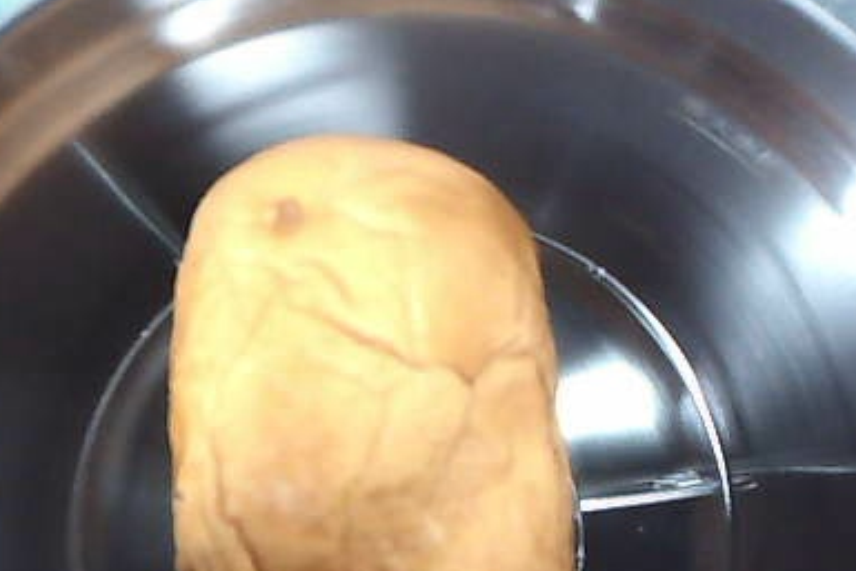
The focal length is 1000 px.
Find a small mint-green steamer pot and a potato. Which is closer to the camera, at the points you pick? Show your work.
Small mint-green steamer pot: pixel (850, 416), depth ~ 13.7 cm
Potato: pixel (359, 525), depth ~ 10.5 cm
Compare the depths: 10.5 < 13.7
Closer: potato
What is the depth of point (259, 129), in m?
0.137
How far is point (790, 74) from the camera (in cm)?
11.7
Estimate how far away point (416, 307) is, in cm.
11.1
